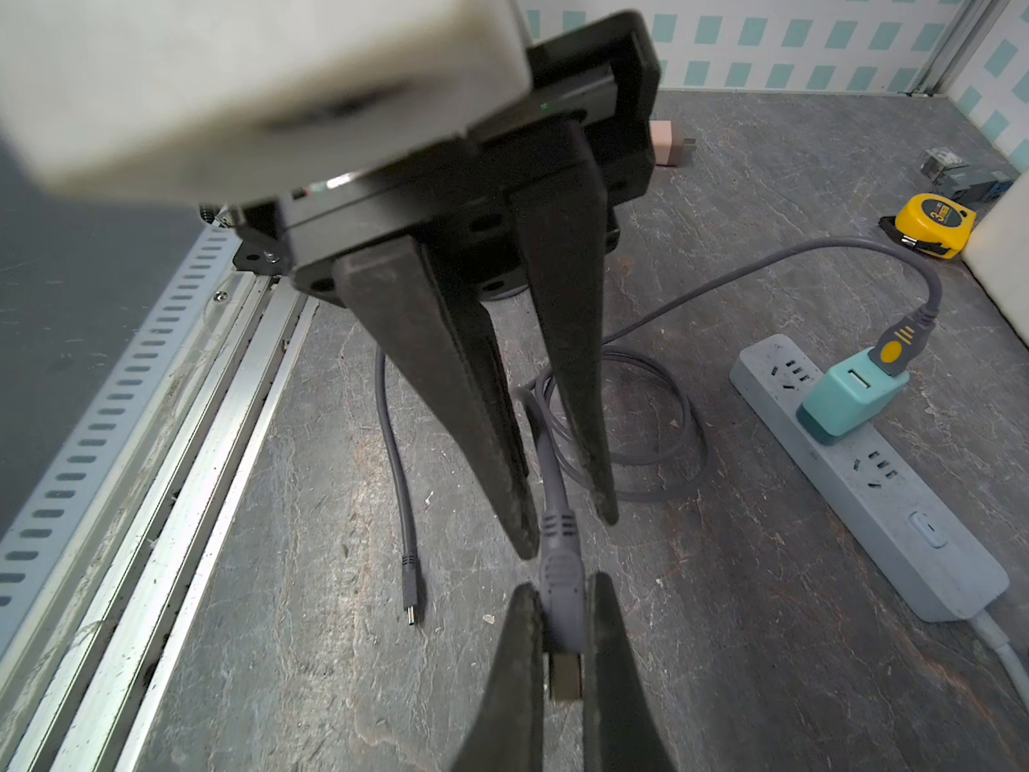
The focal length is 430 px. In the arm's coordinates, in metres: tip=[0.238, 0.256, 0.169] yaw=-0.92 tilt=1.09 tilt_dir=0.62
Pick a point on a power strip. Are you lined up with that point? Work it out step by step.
Power strip: pixel (948, 577)
Spot straight below the gripper: (554, 620)
Error right in the picture ~ 0.213 m
Error up in the picture ~ 0.037 m
Picture right, in the arm's axes = (cos(yaw), sin(yaw)) = (cos(-0.92), sin(-0.92)) = (0.606, -0.796)
Picture up, in the arm's axes = (-sin(yaw), cos(yaw)) = (0.796, 0.606)
Move = error right * picture right + error up * picture up = 0.213 * (0.606, -0.796) + 0.037 * (0.796, 0.606) = (0.159, -0.147) m
New position = tip + move = (0.238, 0.256) + (0.159, -0.147) = (0.397, 0.109) m
Distance to move = sqrt(0.159**2 + (-0.147)**2) = 0.217 m
Lined up (within 0.02 m)? 0.217 >= 0.02, so no
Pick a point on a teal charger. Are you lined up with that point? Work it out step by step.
Teal charger: pixel (854, 390)
Spot straight below the gripper: (554, 620)
Error right in the picture ~ 0.165 m
Error up in the picture ~ 0.116 m
Picture right, in the arm's axes = (cos(yaw), sin(yaw)) = (cos(-0.92), sin(-0.92)) = (0.606, -0.796)
Picture up, in the arm's axes = (-sin(yaw), cos(yaw)) = (0.796, 0.606)
Move = error right * picture right + error up * picture up = 0.165 * (0.606, -0.796) + 0.116 * (0.796, 0.606) = (0.192, -0.061) m
New position = tip + move = (0.238, 0.256) + (0.192, -0.061) = (0.430, 0.195) m
Distance to move = sqrt(0.192**2 + (-0.061)**2) = 0.201 m
Lined up (within 0.02 m)? 0.201 >= 0.02, so no
